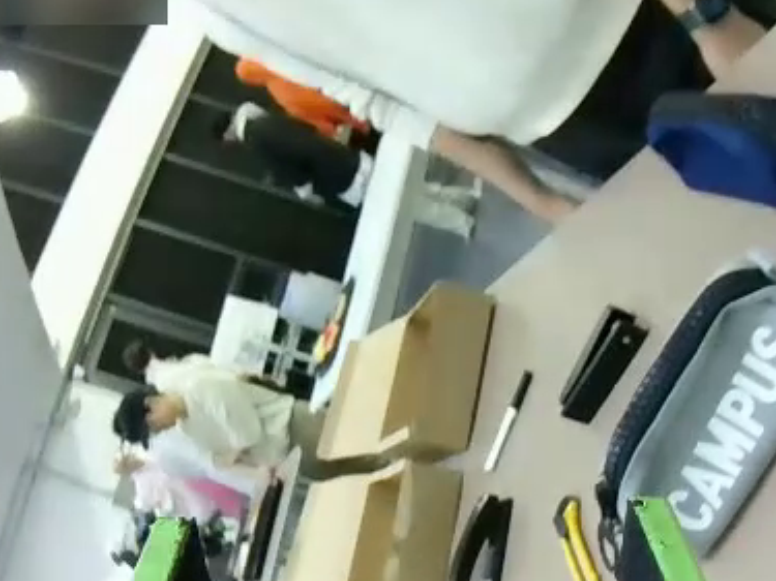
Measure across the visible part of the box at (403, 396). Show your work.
True size: about 24.3 cm
Endpoints: (392, 455), (423, 299)
Size in the image = sqrt((423 - 392)^2 + (455 - 299)^2) = 159 px
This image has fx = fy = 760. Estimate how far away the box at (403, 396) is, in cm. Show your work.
Depth = focal length * true size / size in the image = 760 * 24.3 / 159 = 116.2 cm
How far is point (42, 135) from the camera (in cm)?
527.9
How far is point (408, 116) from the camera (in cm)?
101.2
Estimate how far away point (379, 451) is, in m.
1.117
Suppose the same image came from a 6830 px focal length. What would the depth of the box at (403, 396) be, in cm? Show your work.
Depth = focal length * true size / size in the image = 6830 * 24.3 / 159 = 1043.8 cm
